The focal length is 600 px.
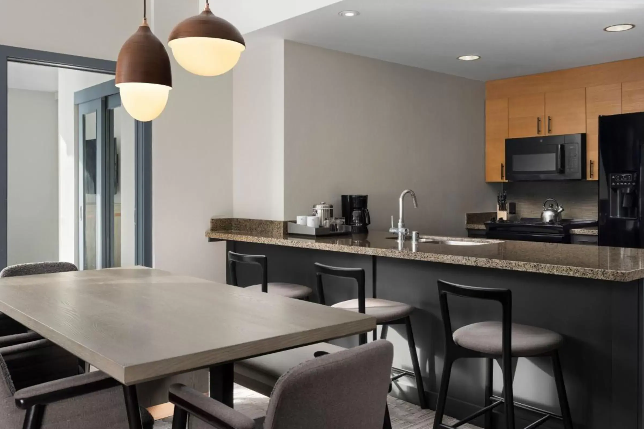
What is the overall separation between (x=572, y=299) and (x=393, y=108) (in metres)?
2.72

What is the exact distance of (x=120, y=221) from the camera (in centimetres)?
495

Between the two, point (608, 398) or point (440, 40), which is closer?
point (608, 398)

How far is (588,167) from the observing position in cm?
501

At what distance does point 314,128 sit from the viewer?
4.41 m

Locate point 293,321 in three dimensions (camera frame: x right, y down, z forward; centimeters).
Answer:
(-9, 34, 187)

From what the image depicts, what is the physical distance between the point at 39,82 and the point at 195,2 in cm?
365

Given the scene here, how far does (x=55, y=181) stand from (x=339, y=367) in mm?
7617

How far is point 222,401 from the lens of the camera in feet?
6.09

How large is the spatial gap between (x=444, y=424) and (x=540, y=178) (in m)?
3.12

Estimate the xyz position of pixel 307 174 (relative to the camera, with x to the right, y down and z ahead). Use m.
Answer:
(-0.11, -0.29, 4.38)

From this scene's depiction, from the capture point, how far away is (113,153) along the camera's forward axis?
5.11 meters

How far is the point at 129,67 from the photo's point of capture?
230cm

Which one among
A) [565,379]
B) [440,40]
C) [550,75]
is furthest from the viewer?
[550,75]

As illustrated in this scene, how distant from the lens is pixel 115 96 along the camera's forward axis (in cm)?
504

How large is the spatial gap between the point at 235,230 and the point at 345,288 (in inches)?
49.4

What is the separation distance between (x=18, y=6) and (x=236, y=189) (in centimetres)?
188

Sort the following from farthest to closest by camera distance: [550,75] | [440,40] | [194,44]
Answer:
[550,75] > [440,40] > [194,44]

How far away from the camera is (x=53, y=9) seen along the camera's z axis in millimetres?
3886

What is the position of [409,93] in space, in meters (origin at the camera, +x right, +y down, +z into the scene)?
(0.75, -1.04, 5.10)

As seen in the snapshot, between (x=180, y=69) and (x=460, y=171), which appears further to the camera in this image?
(x=460, y=171)

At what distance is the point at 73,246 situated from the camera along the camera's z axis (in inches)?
231
